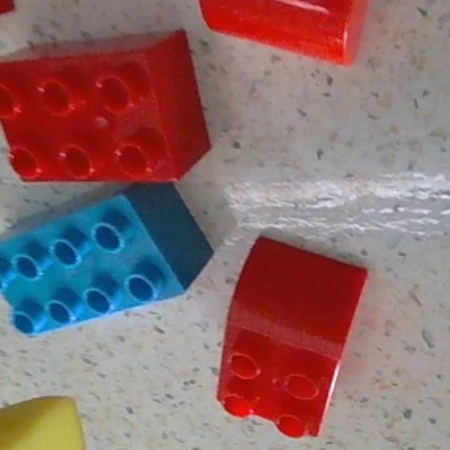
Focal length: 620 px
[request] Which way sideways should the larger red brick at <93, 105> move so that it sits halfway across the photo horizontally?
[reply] right
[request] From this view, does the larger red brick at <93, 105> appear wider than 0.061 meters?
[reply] no
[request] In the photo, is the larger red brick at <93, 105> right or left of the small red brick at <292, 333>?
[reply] left
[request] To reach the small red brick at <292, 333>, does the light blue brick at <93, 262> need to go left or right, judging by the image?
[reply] right
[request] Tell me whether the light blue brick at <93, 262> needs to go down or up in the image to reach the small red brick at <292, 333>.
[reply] down
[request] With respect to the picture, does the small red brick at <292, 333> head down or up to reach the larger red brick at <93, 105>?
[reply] up
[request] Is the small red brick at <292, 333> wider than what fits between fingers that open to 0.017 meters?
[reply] yes
